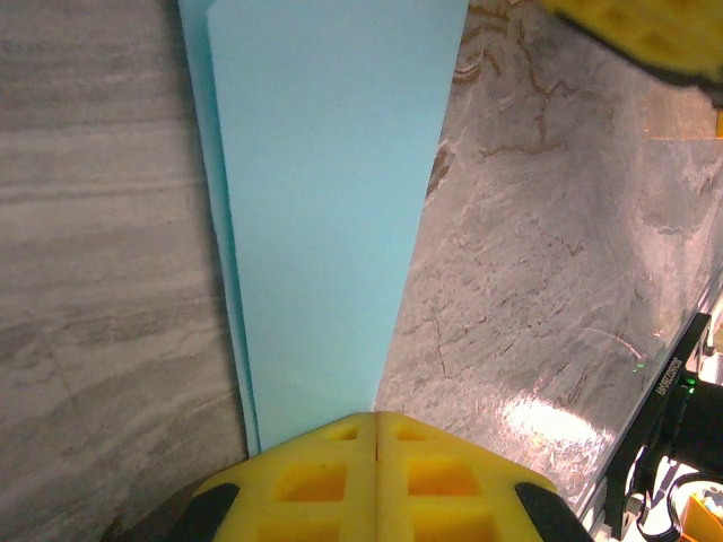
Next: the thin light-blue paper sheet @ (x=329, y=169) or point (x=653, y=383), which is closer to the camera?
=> the thin light-blue paper sheet @ (x=329, y=169)
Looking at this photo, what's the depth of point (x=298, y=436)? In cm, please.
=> 8.0 centimetres
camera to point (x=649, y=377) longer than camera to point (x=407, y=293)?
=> yes
